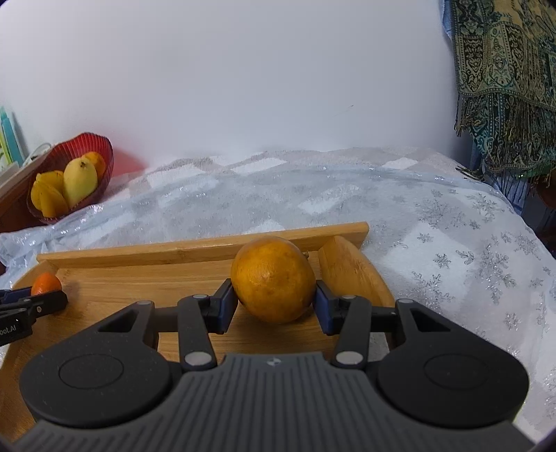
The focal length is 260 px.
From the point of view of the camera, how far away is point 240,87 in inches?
17.16

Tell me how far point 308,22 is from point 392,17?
163mm

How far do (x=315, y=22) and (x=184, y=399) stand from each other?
20.01 inches

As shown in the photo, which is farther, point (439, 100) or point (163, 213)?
point (439, 100)

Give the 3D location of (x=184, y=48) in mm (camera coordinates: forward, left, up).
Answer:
(384, 172, 327)

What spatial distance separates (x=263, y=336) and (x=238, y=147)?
427 mm

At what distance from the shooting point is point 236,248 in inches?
8.15

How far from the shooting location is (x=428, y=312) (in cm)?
7.7

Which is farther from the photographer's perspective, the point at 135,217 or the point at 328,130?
the point at 328,130

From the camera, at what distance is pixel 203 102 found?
0.453 m

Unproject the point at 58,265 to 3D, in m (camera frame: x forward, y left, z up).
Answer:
(0.223, 0.257, -0.051)

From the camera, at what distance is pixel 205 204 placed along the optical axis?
12.57 inches

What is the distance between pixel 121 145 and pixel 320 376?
61.9 centimetres

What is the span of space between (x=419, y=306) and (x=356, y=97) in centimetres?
45.6

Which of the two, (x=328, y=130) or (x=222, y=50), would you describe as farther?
(x=328, y=130)

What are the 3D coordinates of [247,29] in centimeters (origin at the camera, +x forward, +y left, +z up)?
(36.7, 5.0, 34.4)

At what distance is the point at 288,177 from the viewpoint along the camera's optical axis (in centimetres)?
34.9

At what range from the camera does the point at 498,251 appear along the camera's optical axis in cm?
18.8

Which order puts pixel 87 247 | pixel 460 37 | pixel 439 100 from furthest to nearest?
pixel 439 100, pixel 460 37, pixel 87 247

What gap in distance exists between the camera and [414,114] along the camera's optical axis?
1.451 feet

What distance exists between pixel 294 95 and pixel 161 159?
0.316 metres

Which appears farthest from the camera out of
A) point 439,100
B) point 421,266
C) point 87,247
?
point 439,100

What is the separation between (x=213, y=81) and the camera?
0.428m
